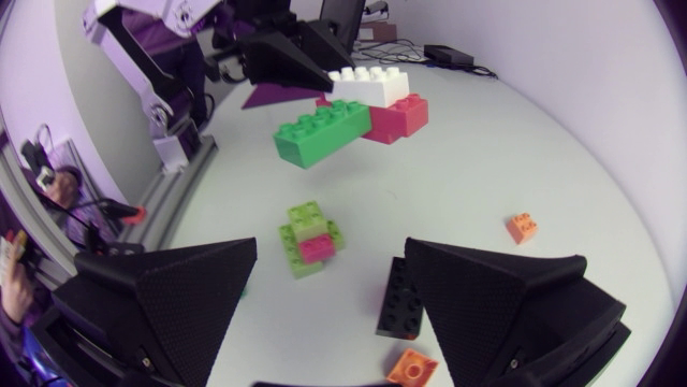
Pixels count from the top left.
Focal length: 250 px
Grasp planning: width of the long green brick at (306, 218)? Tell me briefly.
About 3.0 centimetres across.

